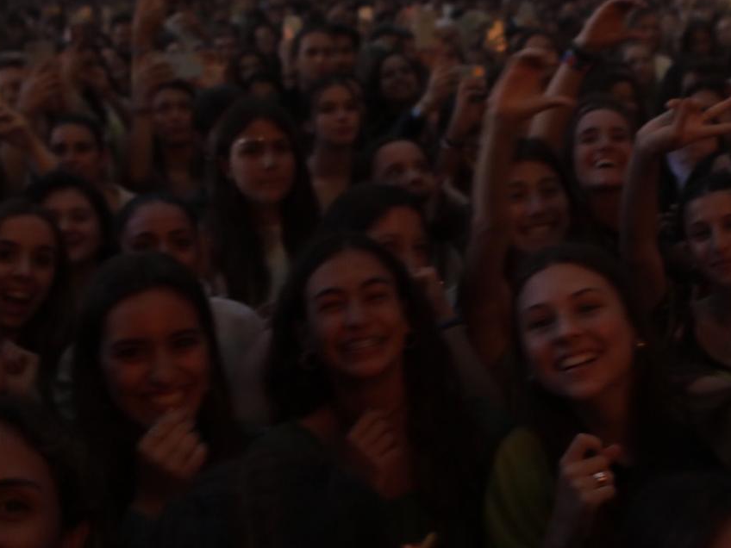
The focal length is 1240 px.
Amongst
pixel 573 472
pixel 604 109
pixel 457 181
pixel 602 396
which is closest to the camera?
pixel 573 472

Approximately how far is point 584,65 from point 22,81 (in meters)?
3.72

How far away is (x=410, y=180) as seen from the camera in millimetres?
4975

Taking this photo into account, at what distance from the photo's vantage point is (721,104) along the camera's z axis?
4053 millimetres

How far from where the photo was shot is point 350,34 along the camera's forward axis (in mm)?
8688

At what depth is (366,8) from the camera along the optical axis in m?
19.7

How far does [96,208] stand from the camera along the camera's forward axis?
471 centimetres

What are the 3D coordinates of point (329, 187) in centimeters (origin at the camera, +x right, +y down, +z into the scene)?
(-16, -40, 573)

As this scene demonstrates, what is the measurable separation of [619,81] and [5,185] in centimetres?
322

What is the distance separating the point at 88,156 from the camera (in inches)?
230

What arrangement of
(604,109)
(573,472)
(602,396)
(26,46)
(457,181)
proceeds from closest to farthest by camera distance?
(573,472)
(602,396)
(604,109)
(457,181)
(26,46)

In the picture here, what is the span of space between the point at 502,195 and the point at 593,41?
1.49 metres

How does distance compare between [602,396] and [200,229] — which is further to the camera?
[200,229]

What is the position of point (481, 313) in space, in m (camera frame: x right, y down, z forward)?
(0.37, 0.12, 3.94)

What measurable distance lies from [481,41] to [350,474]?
1013 centimetres

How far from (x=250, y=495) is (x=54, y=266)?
229cm

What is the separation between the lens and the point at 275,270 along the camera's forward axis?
4.98 metres

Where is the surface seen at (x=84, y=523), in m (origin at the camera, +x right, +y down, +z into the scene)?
(-0.51, 0.46, 2.39)

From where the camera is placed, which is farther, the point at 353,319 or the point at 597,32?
the point at 597,32

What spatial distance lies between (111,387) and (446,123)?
11.5 ft

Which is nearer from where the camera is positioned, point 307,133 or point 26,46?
point 307,133

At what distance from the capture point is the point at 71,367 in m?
3.35

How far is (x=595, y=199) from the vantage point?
4.79m
